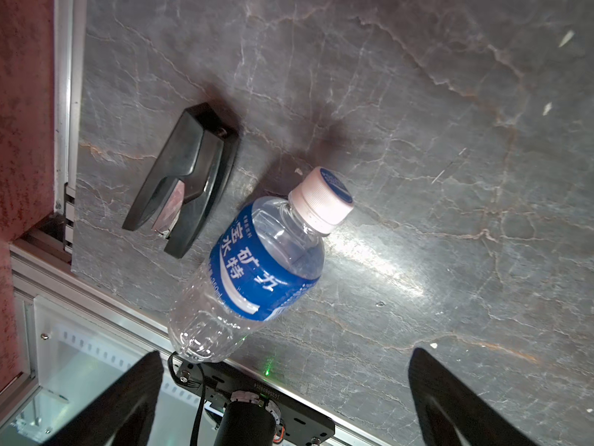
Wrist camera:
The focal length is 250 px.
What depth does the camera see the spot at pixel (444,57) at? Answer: The spot at pixel (444,57) sits 13.2 centimetres from the camera.
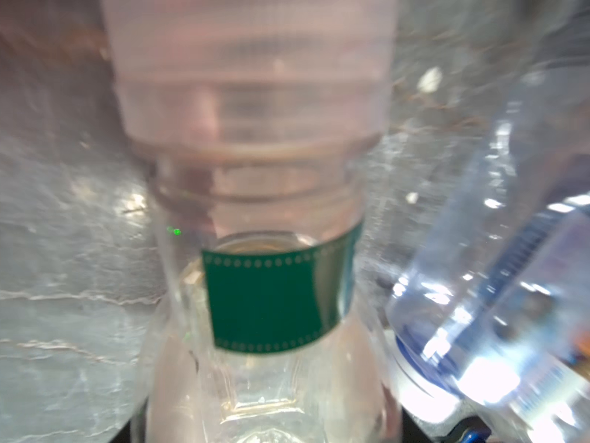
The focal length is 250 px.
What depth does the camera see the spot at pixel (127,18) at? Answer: The spot at pixel (127,18) sits 6.1 centimetres from the camera.
